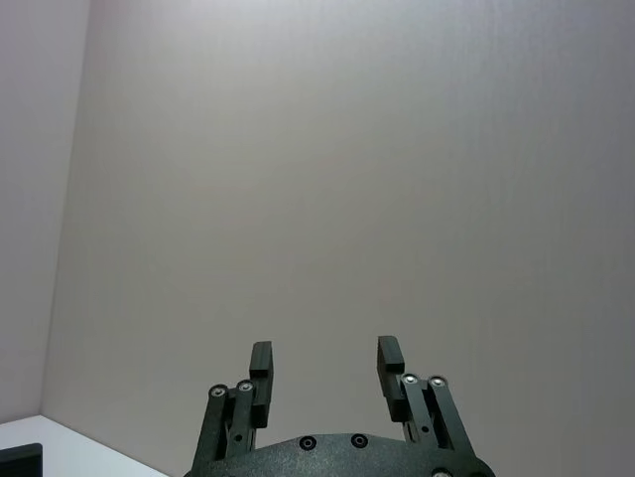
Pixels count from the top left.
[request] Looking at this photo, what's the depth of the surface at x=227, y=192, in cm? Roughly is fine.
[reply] It's roughly 52 cm from the lens.
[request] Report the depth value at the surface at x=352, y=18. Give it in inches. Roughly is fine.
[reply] Looks like 18 in.
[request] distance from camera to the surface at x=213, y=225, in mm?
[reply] It's roughly 523 mm from the lens.
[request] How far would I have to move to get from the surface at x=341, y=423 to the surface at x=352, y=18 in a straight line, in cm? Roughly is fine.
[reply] roughly 45 cm
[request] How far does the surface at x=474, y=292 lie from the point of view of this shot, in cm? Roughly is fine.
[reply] 35 cm or so.
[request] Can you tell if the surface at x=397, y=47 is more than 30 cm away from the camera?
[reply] yes
